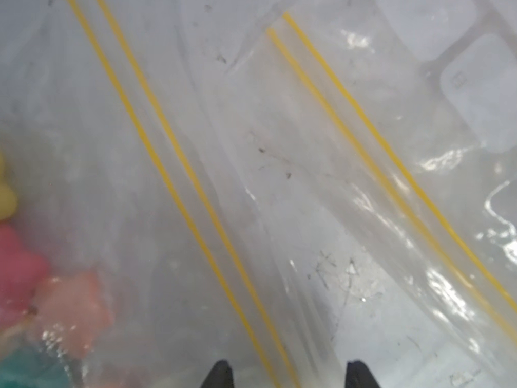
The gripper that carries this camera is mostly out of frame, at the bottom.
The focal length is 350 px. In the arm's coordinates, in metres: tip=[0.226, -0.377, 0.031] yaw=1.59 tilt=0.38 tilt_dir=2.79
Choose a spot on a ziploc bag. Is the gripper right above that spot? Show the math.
Ziploc bag: pixel (64, 272)
Where the gripper would land: (289, 355)
Offset right in the image ≈ -0.062 m
Offset up in the image ≈ 0.028 m
Image right, in the arm's axes = (cos(yaw), sin(yaw)) = (cos(1.59), sin(1.59)) = (-0.019, 1.000)
Image up, in the arm's axes = (-sin(yaw), cos(yaw)) = (-1.000, -0.019)
Move = offset right * image right + offset up * image up = -0.062 * (-0.019, 1.000) + 0.028 * (-1.000, -0.019) = (-0.027, -0.063) m
Target = tip + move = (0.226, -0.377) + (-0.027, -0.063) = (0.199, -0.440) m
Length of the move = sqrt((-0.027)^2 + (-0.063)^2) = 0.069 m
Lined up (within 0.02 m)? 0.069 >= 0.02, so no
